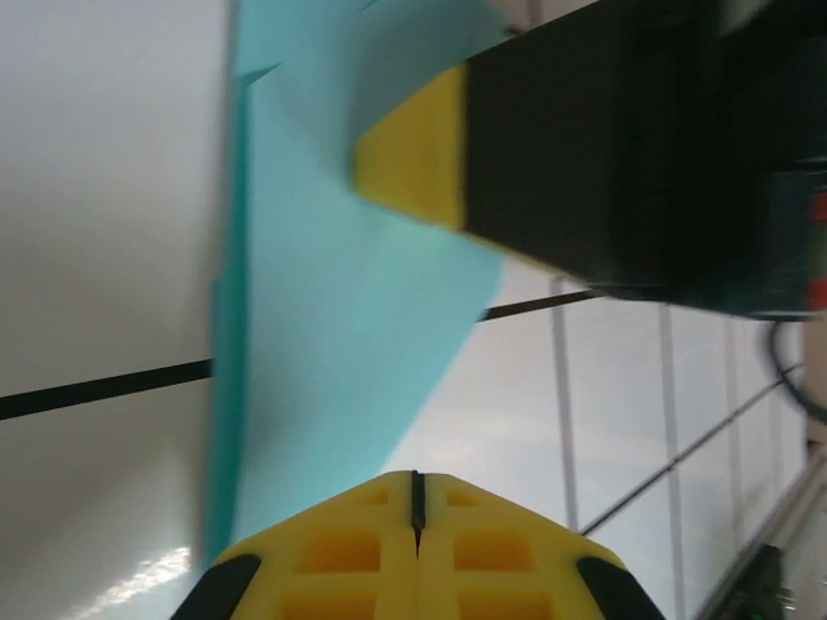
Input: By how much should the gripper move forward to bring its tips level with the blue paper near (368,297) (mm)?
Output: Approx. 60 millimetres.
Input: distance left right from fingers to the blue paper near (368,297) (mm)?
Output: Approximately 13 millimetres left.
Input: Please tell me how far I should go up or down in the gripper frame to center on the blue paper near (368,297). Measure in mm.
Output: Should be 13 millimetres up.
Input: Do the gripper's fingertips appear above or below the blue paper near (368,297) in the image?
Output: The gripper's fingertips appear below the blue paper near (368,297) in the image.
